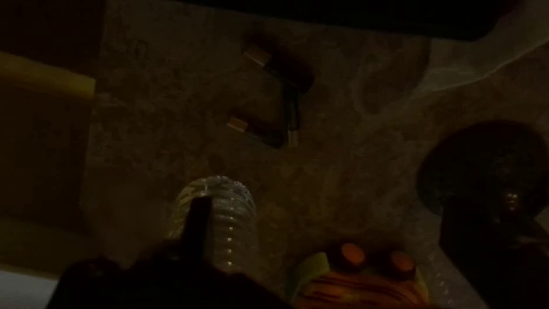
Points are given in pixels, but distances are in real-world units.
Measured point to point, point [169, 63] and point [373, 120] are 143 mm apart.
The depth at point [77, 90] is 817 mm.
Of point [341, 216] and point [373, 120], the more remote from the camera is point [341, 216].
